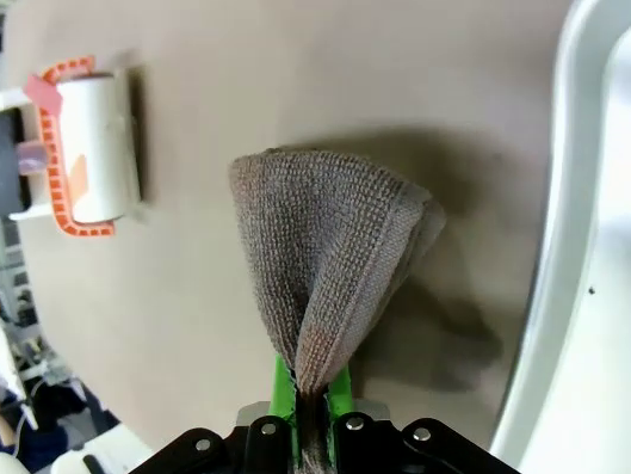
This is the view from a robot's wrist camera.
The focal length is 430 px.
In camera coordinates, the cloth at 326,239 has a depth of 13.0 cm.
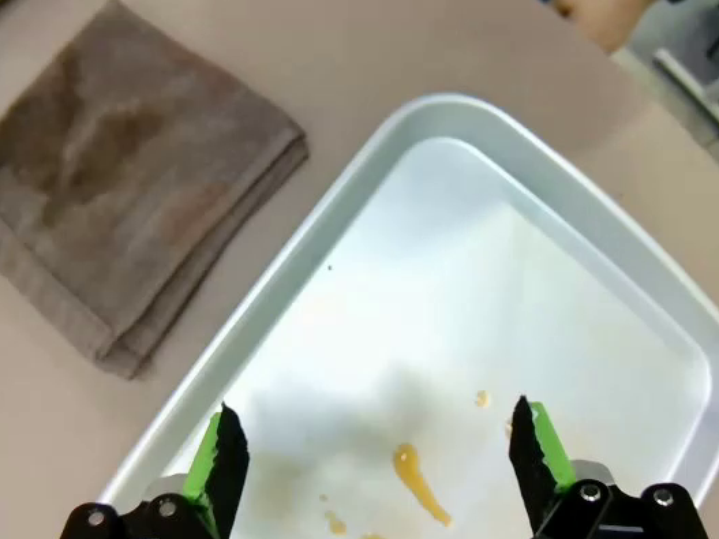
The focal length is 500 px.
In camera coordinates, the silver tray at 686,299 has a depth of 24.1 cm.
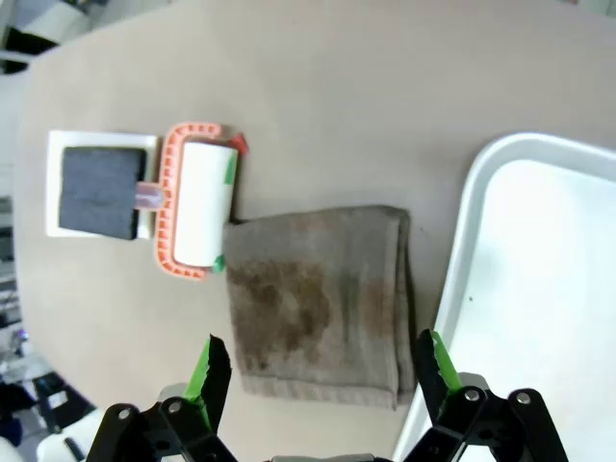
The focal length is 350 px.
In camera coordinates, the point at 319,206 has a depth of 28.6 cm.
